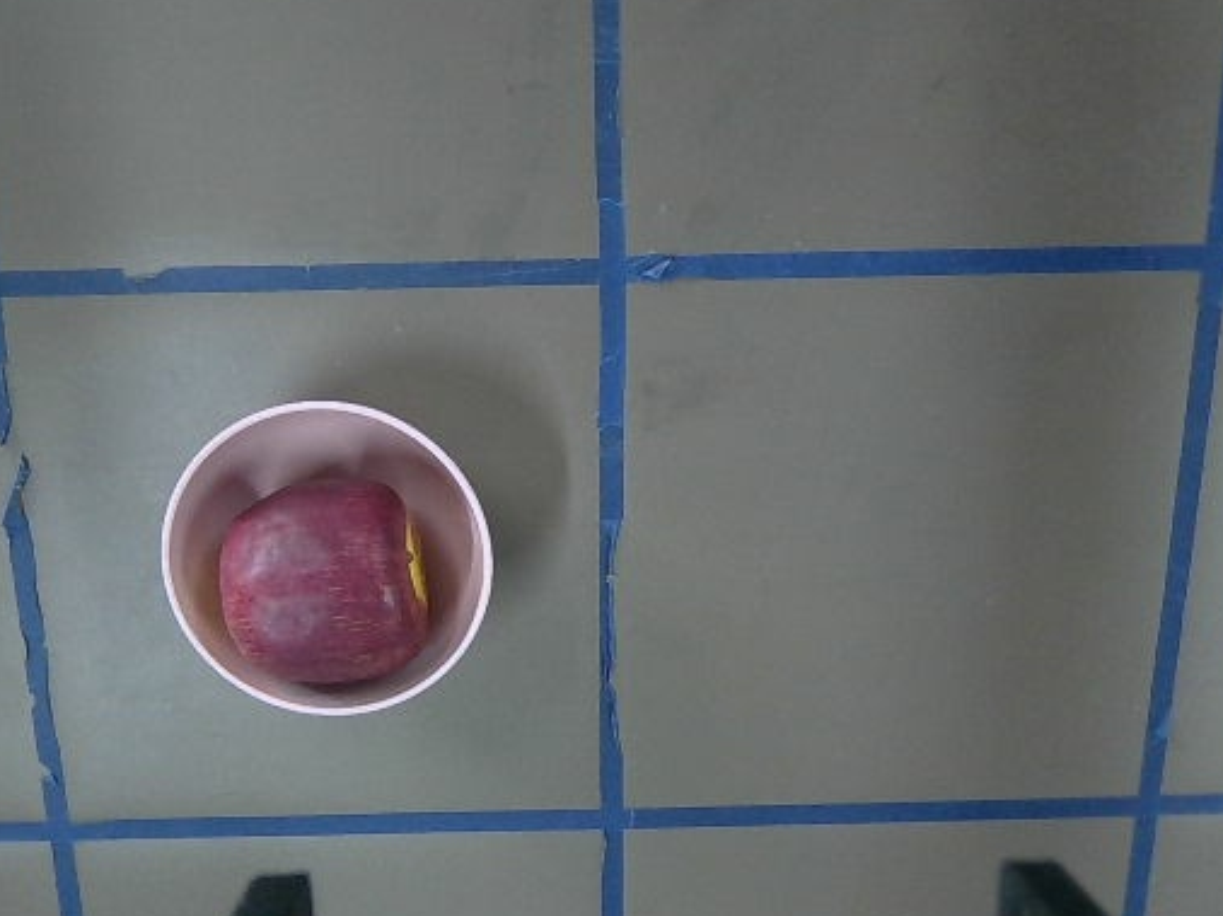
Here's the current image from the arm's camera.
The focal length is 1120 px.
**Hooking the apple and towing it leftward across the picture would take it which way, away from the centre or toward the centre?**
Away from the centre

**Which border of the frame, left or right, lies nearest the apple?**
Left

